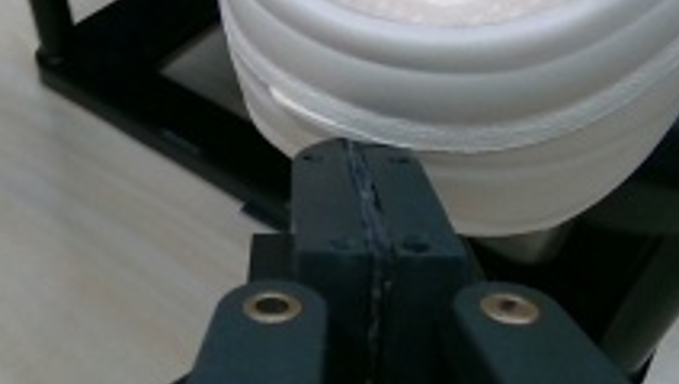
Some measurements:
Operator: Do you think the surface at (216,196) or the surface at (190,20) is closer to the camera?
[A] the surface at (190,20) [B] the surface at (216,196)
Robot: B
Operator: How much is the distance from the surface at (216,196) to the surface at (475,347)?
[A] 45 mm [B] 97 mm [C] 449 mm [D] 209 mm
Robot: D
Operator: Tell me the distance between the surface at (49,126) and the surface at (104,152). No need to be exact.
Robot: 29 mm
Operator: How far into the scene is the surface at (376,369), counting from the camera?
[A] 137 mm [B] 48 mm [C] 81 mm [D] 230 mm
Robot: C
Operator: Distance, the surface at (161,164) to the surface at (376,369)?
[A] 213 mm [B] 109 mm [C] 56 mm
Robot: A
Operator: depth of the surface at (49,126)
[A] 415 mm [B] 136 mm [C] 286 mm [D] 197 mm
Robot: C
